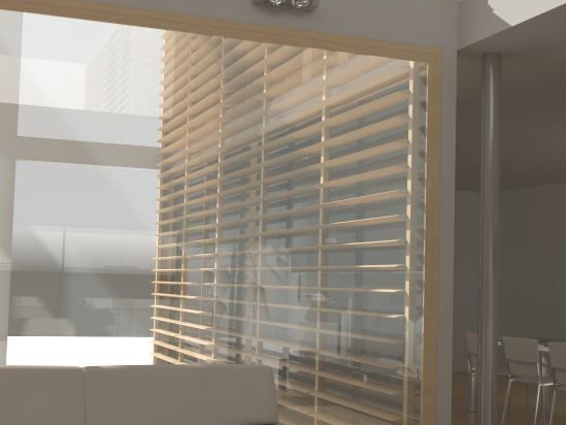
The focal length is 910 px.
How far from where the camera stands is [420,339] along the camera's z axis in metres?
5.46

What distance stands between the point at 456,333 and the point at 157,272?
9.38m

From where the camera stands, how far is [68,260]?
477cm

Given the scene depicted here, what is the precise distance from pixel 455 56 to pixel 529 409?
5102 mm

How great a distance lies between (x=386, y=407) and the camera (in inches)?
211

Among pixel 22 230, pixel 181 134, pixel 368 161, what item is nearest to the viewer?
pixel 22 230

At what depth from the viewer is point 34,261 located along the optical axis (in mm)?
4705

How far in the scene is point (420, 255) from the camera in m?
5.50

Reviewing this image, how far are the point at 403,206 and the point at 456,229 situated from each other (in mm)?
8443

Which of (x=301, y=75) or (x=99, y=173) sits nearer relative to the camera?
(x=99, y=173)

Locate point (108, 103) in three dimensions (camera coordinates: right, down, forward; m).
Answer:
(-0.93, -0.58, 4.89)

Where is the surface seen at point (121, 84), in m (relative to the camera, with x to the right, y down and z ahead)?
(-0.87, -0.69, 4.92)

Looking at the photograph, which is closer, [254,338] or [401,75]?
[254,338]

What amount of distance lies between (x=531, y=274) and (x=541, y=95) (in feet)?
21.2

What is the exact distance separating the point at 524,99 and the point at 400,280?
2382mm

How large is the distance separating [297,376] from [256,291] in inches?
21.3

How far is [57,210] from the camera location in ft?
15.6

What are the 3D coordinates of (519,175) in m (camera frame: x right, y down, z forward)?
(3.05, -0.47, 11.81)

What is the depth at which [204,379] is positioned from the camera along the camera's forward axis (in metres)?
4.14

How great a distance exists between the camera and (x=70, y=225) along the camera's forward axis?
4.78m

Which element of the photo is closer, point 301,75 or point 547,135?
point 301,75

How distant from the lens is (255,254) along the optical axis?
5.13 metres

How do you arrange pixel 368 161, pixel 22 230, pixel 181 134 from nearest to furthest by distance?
pixel 22 230 → pixel 181 134 → pixel 368 161
